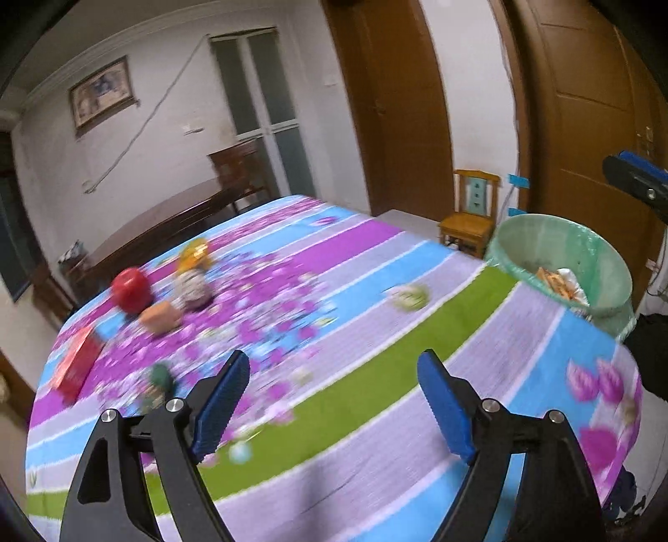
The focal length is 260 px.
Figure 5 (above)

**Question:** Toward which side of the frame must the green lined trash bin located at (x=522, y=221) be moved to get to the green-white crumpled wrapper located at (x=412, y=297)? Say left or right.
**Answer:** left

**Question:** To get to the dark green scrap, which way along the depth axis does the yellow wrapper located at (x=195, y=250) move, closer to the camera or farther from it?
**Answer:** closer

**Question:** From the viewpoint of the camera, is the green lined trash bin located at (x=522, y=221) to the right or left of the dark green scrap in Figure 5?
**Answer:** right

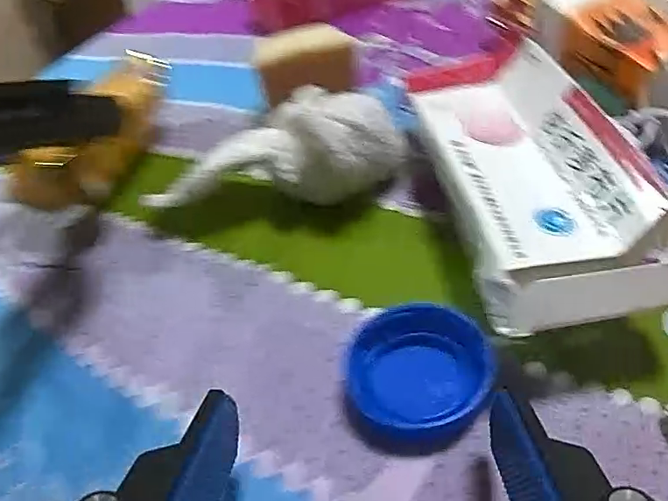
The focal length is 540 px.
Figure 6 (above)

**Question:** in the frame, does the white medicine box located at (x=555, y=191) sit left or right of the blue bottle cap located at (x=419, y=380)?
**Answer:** right

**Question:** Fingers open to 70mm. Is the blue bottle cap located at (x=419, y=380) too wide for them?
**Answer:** no

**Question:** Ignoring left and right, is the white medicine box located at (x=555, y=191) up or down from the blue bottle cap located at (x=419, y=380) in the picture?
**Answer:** up

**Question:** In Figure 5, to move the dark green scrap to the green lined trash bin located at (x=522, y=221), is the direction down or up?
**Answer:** up

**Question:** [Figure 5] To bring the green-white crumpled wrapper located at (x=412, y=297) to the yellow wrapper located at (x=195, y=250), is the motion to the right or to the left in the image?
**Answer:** left

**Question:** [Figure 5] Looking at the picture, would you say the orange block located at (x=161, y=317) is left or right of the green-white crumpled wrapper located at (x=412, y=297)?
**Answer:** left

